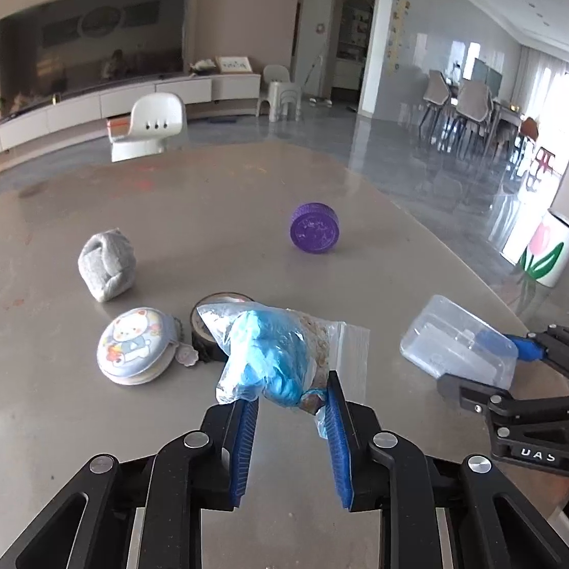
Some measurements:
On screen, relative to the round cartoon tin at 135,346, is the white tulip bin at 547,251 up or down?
up

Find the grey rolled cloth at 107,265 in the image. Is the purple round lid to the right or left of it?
right

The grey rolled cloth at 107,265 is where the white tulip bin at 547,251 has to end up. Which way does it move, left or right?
left

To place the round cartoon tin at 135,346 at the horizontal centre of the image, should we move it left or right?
right

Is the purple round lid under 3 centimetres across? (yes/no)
no

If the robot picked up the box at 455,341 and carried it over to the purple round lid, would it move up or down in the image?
up

